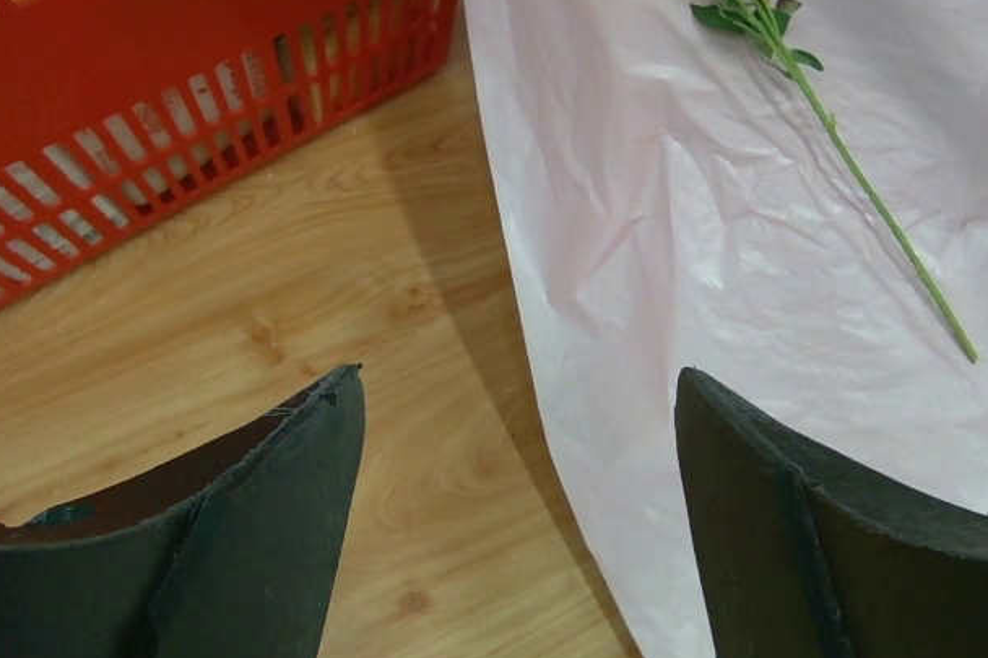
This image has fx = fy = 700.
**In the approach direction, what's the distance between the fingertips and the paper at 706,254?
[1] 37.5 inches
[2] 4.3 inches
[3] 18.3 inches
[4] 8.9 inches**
4

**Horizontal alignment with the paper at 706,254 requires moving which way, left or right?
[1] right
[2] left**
1

